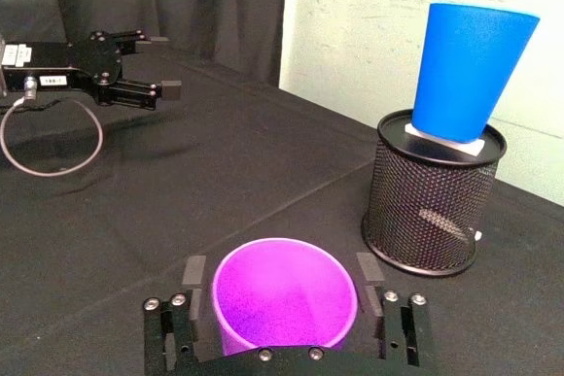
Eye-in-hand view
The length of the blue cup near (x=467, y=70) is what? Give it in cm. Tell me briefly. My estimate is 8.2 cm.
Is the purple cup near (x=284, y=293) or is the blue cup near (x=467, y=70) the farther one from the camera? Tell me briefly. Looks like the blue cup.
